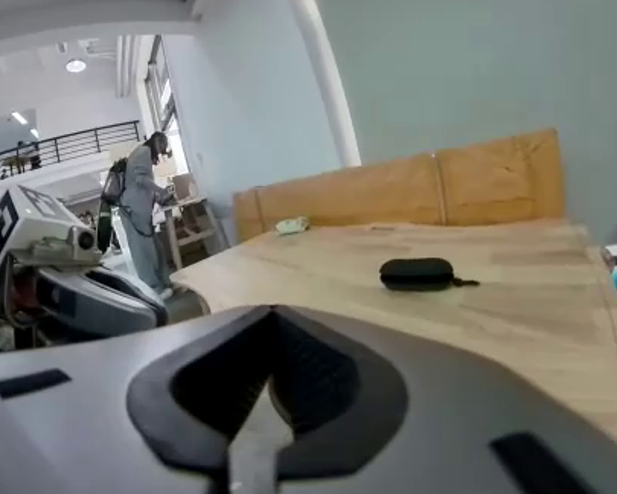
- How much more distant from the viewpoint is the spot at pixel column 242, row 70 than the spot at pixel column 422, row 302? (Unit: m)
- about 0.779m
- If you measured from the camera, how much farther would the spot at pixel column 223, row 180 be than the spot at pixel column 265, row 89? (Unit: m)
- about 0.908m
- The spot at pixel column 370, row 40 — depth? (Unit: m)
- about 0.804m
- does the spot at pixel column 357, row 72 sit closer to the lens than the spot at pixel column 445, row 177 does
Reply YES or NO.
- NO
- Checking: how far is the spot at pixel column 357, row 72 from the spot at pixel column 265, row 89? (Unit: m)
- about 0.607m
